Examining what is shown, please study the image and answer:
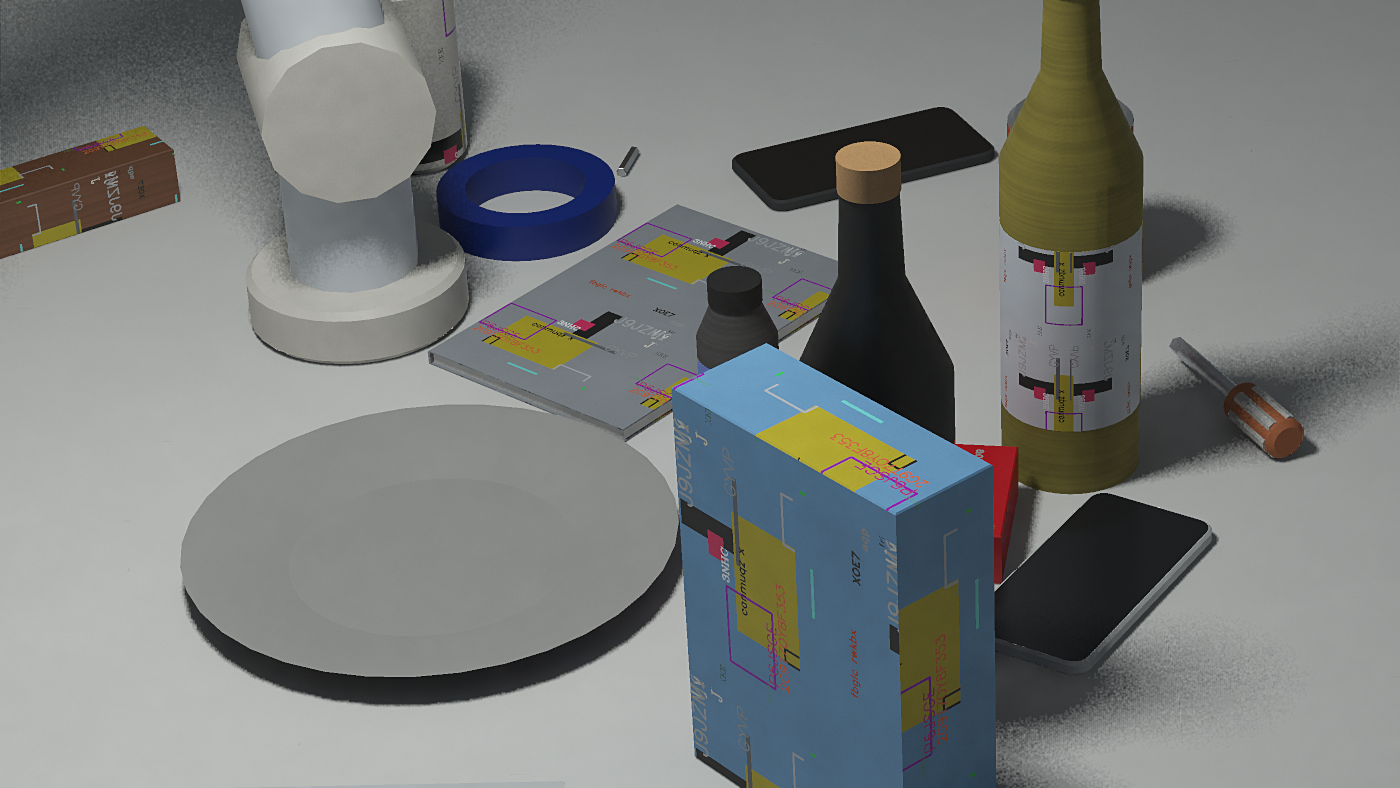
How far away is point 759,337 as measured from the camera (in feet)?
6.407

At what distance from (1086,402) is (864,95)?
0.517 metres

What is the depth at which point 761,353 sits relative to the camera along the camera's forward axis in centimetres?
168.5

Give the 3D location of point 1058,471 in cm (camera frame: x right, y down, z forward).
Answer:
(19.5, 4.2, 195.4)

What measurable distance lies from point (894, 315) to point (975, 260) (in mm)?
519

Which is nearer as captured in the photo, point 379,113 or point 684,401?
point 684,401

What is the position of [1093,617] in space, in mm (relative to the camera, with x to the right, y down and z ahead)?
(201, 114, 1844)

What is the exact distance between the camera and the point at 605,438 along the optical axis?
6.567 ft

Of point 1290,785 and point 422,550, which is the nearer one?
point 1290,785

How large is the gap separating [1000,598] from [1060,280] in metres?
0.172

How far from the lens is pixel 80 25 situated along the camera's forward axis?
255.7 cm

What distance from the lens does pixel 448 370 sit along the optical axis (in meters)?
2.109

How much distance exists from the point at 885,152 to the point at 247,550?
1.542 feet

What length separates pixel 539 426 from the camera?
6.626 ft

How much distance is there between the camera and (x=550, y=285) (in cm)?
217.4

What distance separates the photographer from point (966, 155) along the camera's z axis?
229.5 centimetres

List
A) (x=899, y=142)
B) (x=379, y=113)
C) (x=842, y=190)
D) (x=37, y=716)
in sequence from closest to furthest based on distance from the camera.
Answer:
(x=842, y=190), (x=37, y=716), (x=379, y=113), (x=899, y=142)
